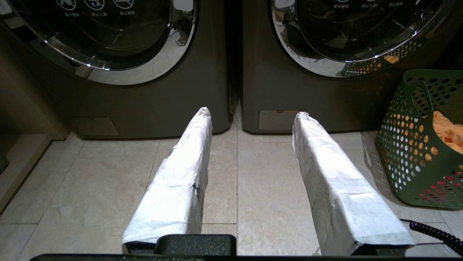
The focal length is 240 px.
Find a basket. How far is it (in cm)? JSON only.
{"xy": [409, 144], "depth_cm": 70.8}
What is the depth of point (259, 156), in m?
0.942
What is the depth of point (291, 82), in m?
0.805
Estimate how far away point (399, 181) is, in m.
0.758
